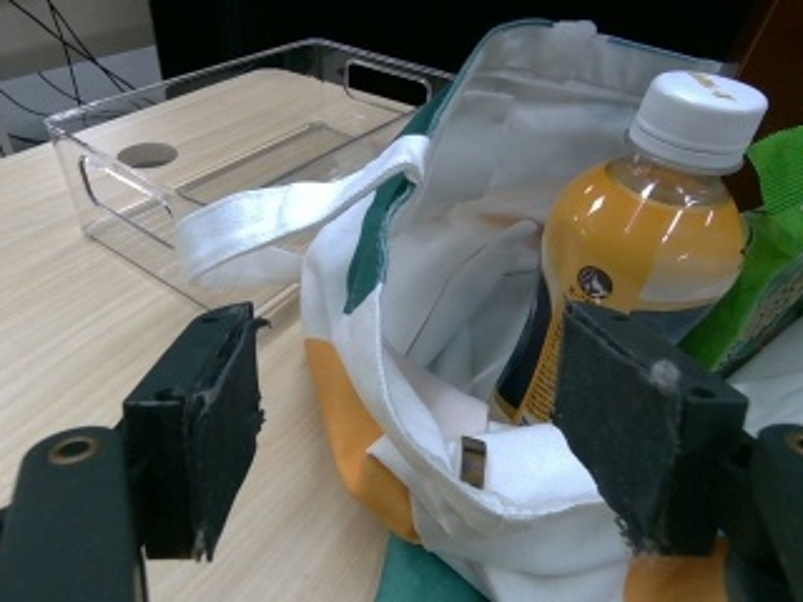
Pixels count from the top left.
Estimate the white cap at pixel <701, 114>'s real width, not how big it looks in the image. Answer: 30 millimeters
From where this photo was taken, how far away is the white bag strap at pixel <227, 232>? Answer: 196 millimeters
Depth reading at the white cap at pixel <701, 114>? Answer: 141 millimeters
